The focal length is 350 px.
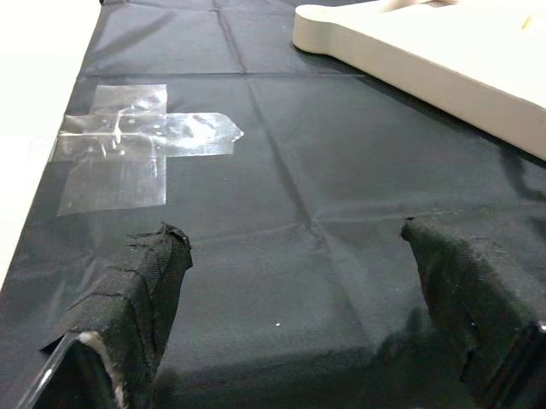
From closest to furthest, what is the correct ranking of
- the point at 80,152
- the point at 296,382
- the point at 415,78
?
the point at 296,382
the point at 80,152
the point at 415,78

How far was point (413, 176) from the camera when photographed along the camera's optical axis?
240 mm

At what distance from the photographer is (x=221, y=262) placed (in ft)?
0.568

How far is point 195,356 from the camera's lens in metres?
0.141

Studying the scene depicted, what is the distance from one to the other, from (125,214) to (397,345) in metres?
0.154

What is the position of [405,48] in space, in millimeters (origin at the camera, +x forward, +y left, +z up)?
(320, -123, 148)

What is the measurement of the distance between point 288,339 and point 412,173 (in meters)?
0.154

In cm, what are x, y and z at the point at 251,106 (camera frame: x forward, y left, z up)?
(28.8, 2.0, 8.3)

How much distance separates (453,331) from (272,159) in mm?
174

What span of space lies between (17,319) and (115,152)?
0.120 m

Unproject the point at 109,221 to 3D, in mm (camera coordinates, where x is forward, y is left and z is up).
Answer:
(184, 89, -9)

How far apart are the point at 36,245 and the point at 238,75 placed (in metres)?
0.230

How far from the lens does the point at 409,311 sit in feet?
0.538

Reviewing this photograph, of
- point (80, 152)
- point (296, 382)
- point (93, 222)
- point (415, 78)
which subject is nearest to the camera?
point (296, 382)

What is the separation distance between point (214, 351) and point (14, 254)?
4.36 inches

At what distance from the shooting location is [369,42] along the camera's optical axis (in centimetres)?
34.5

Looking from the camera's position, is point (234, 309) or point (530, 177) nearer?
point (234, 309)

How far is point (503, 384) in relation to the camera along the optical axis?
6.4cm

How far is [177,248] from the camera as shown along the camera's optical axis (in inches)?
3.58

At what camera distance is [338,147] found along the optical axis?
257 millimetres

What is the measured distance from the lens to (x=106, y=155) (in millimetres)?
224

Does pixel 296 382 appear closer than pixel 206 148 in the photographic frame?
Yes

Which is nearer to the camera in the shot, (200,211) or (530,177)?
(200,211)
